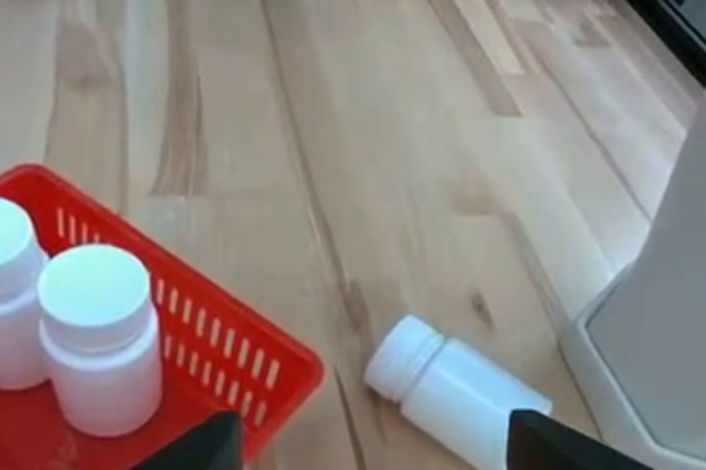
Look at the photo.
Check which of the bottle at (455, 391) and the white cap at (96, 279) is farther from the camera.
bottle
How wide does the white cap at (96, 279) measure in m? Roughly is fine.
0.03
